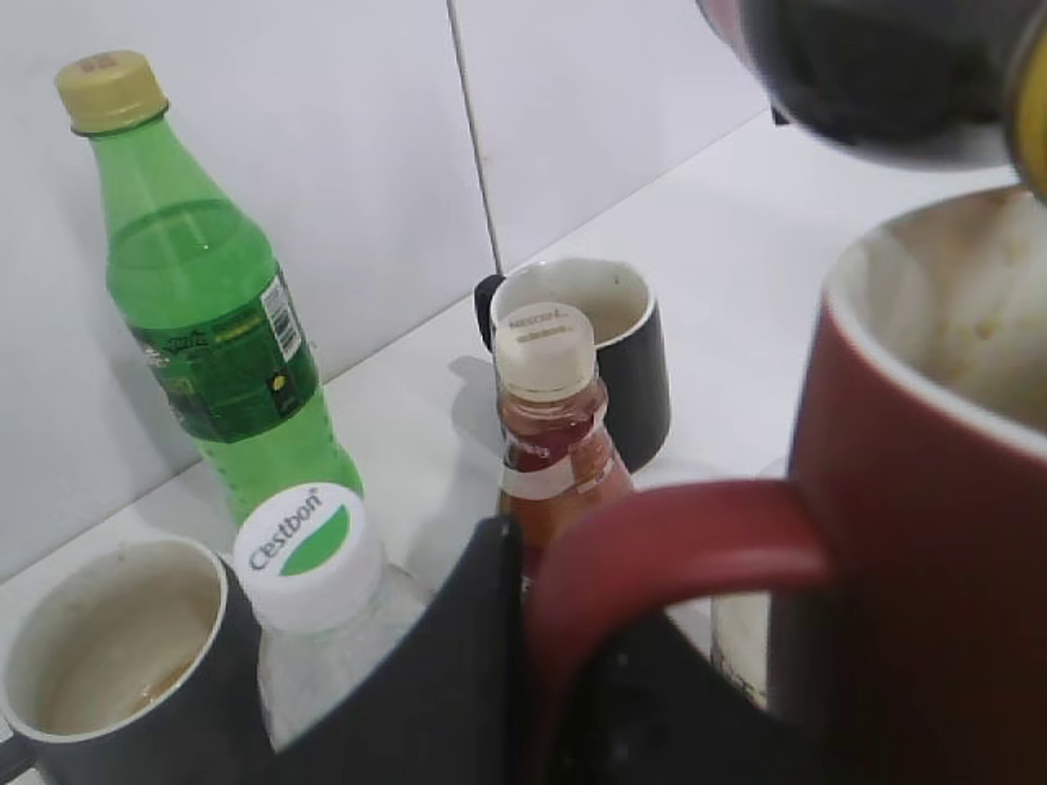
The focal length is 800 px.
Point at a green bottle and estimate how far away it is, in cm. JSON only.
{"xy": [193, 278], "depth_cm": 29.5}
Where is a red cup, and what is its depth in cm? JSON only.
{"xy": [895, 547], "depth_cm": 6.8}
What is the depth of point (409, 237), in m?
0.513
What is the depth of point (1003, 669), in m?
0.062
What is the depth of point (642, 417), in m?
0.409
